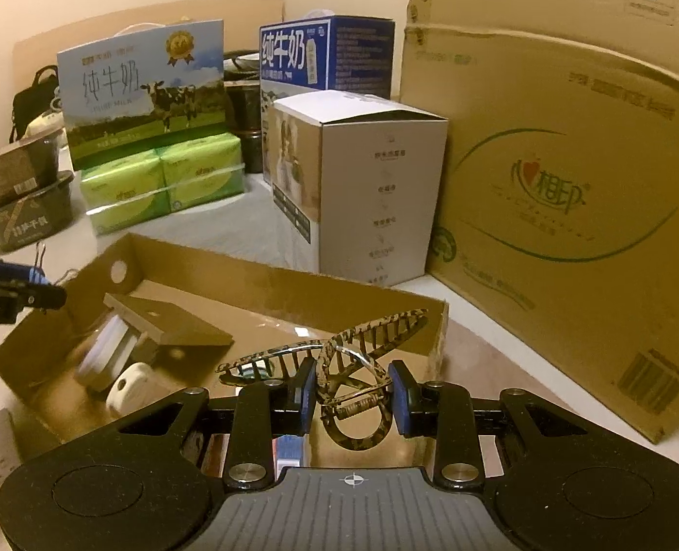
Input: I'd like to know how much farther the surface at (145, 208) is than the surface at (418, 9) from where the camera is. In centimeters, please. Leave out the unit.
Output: 19.8
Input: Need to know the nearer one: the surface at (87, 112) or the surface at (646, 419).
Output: surface at (646, 419)
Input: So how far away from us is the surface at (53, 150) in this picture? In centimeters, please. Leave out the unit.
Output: 44.0
